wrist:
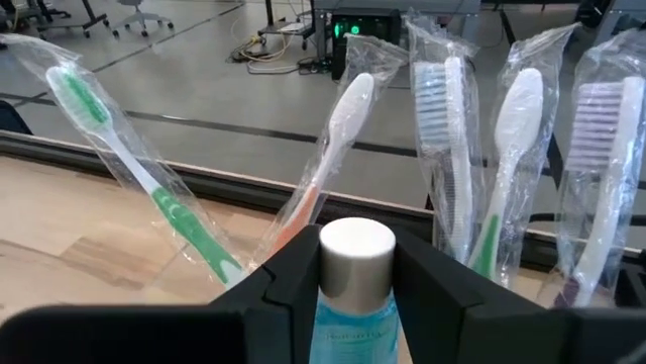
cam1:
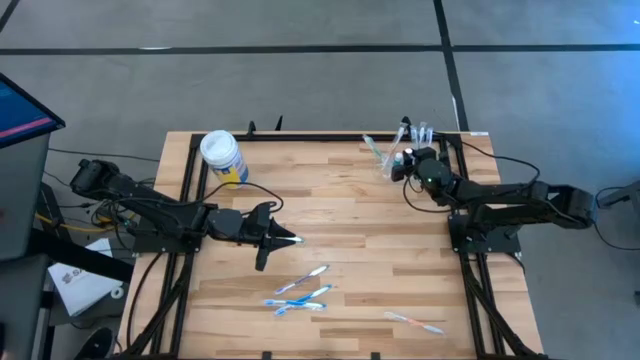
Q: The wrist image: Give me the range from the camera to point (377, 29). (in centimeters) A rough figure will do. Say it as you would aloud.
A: Two hundred forty-three centimetres
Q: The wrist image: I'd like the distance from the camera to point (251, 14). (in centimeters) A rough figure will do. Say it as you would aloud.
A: Four hundred forty centimetres
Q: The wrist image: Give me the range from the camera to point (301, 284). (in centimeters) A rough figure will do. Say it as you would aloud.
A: Seven centimetres
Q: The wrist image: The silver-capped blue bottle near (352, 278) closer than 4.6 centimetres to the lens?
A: No
